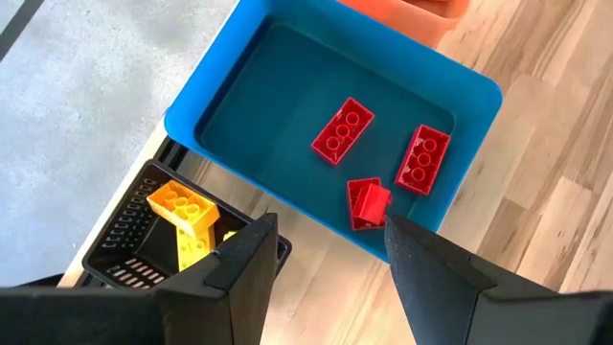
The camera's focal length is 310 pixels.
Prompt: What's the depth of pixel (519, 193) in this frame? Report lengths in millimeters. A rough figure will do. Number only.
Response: 327

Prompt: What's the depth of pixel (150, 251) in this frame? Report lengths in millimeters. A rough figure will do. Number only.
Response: 322

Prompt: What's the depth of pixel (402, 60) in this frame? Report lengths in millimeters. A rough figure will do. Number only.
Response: 315

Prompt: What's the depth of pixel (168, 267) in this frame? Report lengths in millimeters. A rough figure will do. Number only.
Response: 319

